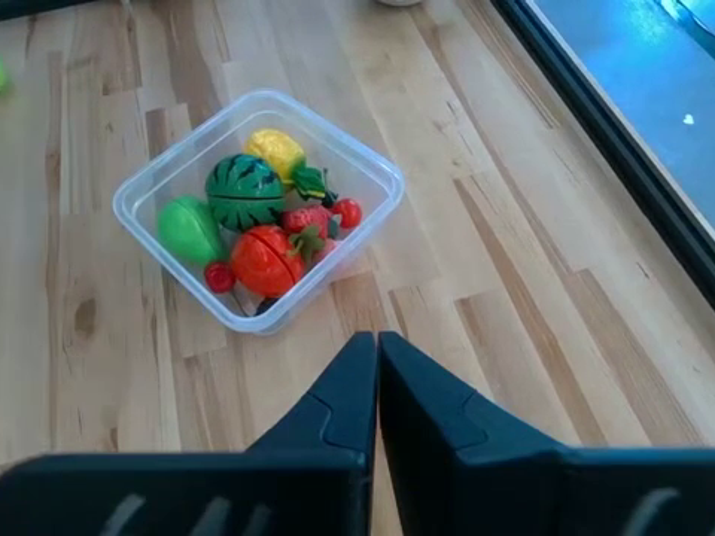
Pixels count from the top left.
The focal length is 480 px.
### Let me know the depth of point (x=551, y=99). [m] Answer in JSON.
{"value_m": 0.488}

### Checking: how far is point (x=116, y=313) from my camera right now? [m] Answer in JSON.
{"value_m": 0.381}

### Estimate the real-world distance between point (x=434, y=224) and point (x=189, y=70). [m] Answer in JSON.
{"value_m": 0.312}

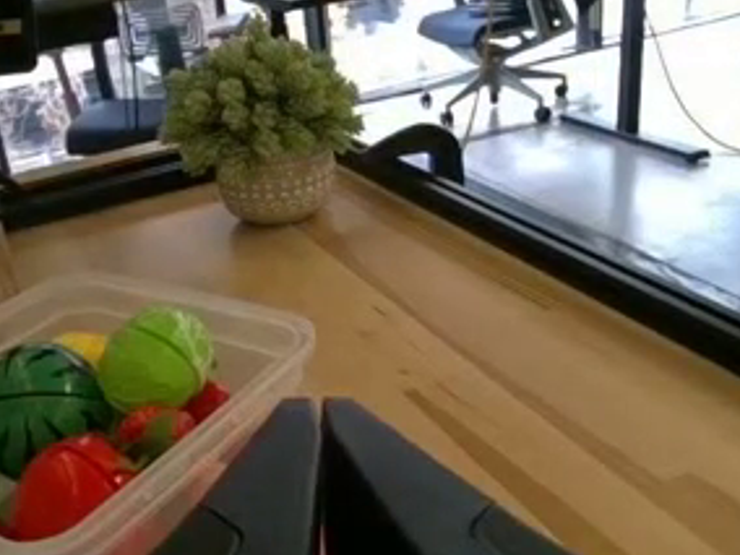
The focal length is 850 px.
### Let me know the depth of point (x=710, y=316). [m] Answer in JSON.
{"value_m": 0.456}

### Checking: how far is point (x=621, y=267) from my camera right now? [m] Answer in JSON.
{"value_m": 0.512}

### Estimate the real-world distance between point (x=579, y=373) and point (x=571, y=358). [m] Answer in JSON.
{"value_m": 0.015}

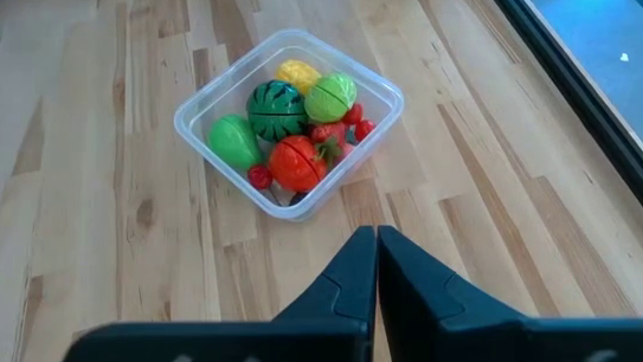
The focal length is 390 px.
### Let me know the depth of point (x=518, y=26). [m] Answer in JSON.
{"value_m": 0.468}

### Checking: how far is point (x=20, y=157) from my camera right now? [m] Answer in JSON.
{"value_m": 0.447}

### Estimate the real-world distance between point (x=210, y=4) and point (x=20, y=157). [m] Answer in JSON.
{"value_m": 0.300}

